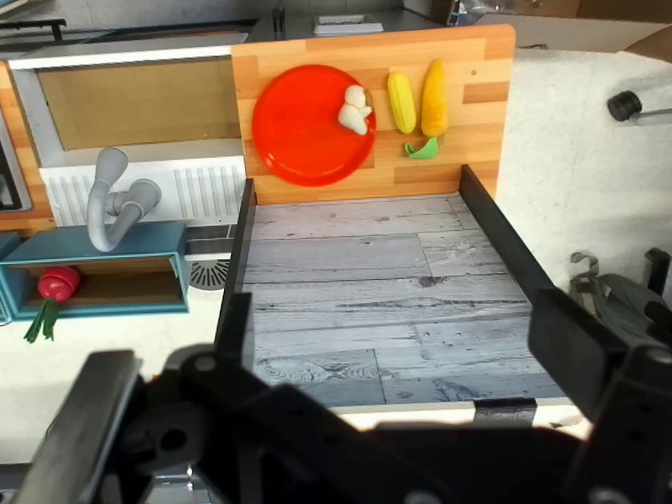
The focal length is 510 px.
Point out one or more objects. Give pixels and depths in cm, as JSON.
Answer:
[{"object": "faucet", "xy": [109, 170], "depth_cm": 60.0}]

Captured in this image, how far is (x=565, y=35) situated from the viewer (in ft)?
3.12

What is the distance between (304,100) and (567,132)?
0.86 meters

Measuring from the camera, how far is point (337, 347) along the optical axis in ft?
1.67

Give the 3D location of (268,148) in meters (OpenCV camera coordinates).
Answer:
(-0.100, -0.152, 0.751)

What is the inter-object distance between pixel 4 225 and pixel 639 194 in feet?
4.84

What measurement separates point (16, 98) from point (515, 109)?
1.07 metres

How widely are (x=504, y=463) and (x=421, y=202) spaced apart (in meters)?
0.71

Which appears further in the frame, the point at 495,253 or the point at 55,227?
the point at 55,227

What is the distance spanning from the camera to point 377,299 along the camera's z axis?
0.58m

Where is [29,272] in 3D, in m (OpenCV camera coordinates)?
(-0.471, 0.032, 0.765)

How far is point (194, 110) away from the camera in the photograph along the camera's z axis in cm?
82.9

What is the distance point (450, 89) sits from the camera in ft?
2.39

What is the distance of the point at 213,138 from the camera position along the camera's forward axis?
2.829 feet

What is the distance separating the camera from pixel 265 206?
79.7cm

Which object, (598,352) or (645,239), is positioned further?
(645,239)

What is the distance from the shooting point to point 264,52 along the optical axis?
2.272ft

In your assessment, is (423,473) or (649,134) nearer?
(423,473)
